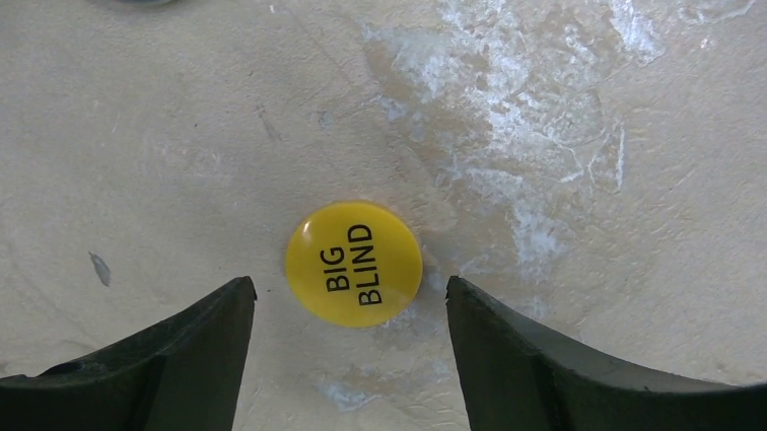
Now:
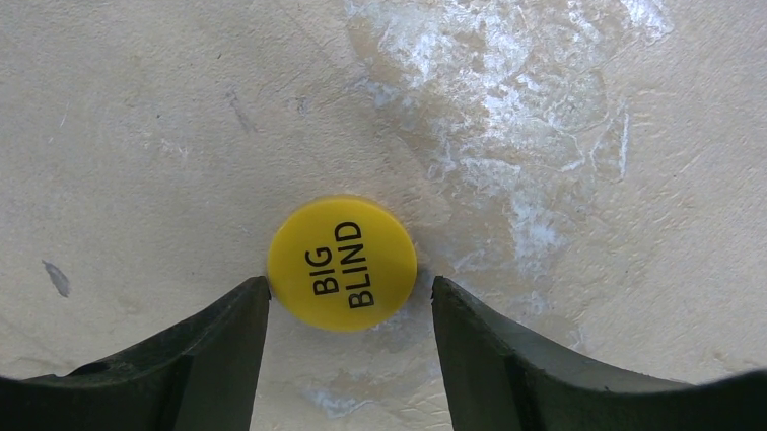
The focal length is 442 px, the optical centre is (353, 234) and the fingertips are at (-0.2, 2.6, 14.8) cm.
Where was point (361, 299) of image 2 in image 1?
[370, 297]
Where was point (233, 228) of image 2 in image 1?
[258, 227]
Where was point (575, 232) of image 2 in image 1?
[575, 240]
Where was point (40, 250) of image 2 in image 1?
[87, 243]
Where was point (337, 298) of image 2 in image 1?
[348, 295]
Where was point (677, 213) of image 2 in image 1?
[674, 224]
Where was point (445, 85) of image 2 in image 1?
[452, 102]
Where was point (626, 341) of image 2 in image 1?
[627, 348]
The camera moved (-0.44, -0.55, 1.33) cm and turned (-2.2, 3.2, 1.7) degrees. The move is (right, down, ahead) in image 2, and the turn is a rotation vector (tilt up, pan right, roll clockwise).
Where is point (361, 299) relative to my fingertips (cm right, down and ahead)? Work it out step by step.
Match in image 1: (370, 297)
Lens distortion: small
Without the rotation = (370, 297) rotated by (2.2, -3.2, -1.7) degrees = (347, 280)
Disparity in y = 280 - 299 = -19 px
Pixels from centre = 280 - 234 = 46 px
Depth = (focal length * move down - pixels from centre * move ahead) / disparity = (442 * (-0.55) - 46 * 1.33) / (-19) = (-243.1 - 61.18) / (-19) = -304.28 / (-19) = 16.0 cm
Right of the camera = (x - centre x) * depth / focal length = (361 - 353) * 16.0 / 442 = 0.3 cm
Down from the camera = (y - centre y) * depth / focal length = (299 - 234) * 16.0 / 442 = 2.4 cm
Offset = (right, down, depth) - fingertips = (0.3, 2.4, 16.0) - (-0.2, 2.6, 14.8) = (0.5, -0.2, 1.2) cm
Between the fingers? maybe
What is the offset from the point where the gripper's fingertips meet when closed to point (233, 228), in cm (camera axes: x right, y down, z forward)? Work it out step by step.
Match in image 1: (258, 227)
Lens distortion: small
Without the rotation = (258, 227) rotated by (2.2, -3.2, -1.7) degrees = (231, 213)
Disparity in y = 213 - 228 = -15 px
Pixels from centre = 213 - 234 = -21 px
Depth = (focal length * move down - pixels from centre * move ahead) / disparity = (442 * (-0.55) - (-21) * 1.33) / (-15) = (-243.1 - (-27.93)) / (-15) = -215.17 / (-15) = 14.3 cm
Right of the camera = (x - centre x) * depth / focal length = (233 - 353) * 14.3 / 442 = -3.9 cm
Down from the camera = (y - centre y) * depth / focal length = (228 - 234) * 14.3 / 442 = -0.2 cm
Offset = (right, down, depth) - fingertips = (-3.9, -0.2, 14.3) - (-0.2, 2.6, 14.8) = (-3.7, -2.8, -0.5) cm
Between the fingers? no
